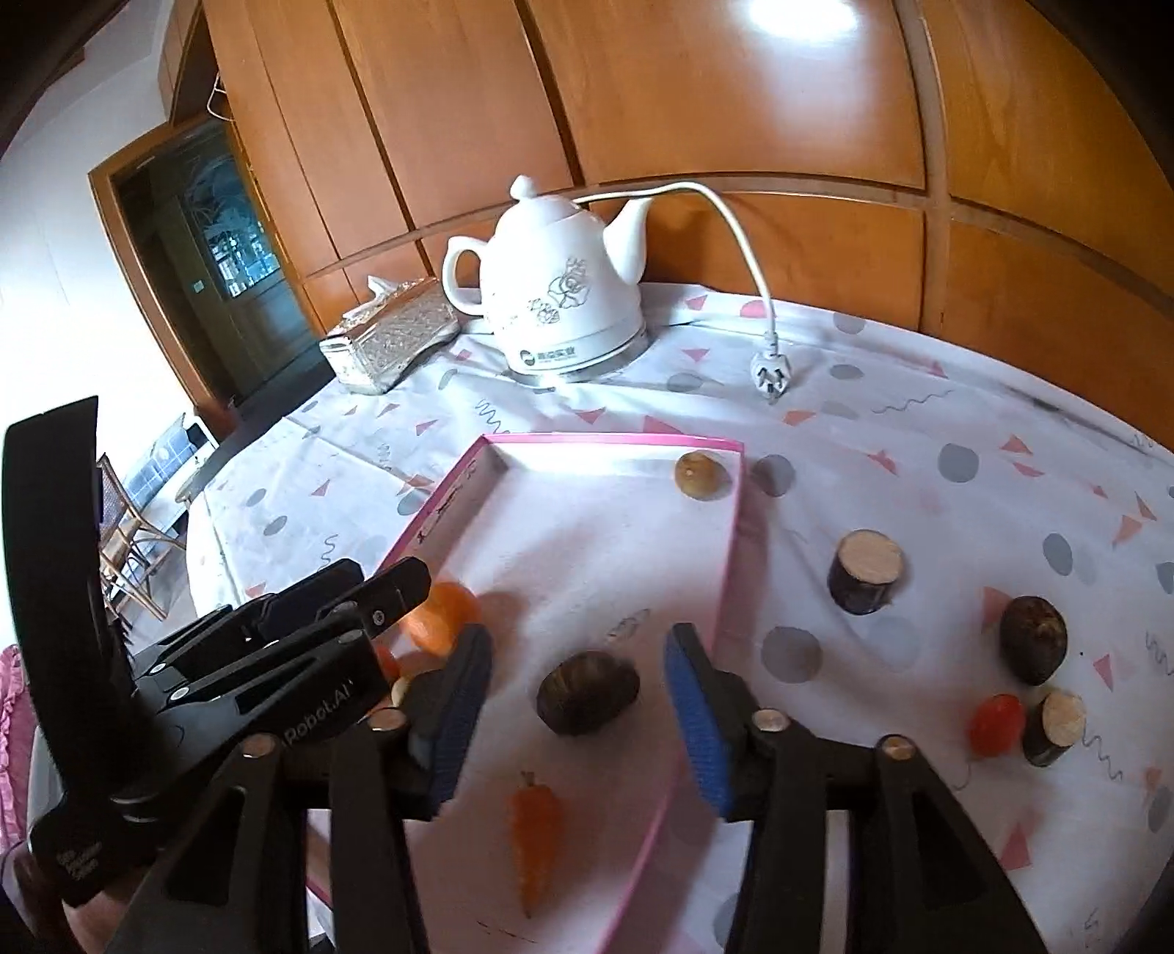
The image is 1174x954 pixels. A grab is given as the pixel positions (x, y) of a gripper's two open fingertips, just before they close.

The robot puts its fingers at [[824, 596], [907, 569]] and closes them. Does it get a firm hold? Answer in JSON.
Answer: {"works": true}

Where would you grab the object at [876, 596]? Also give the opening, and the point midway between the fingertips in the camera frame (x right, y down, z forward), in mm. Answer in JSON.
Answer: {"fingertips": [[814, 556], [912, 594]], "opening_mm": 57, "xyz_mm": [141, 31, 189]}

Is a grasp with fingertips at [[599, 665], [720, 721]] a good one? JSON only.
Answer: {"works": false, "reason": "finger_hits_object"}

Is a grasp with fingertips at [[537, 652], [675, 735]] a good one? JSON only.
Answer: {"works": false, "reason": "blocked"}

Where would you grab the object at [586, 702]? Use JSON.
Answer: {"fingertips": [[527, 740], [656, 660]]}

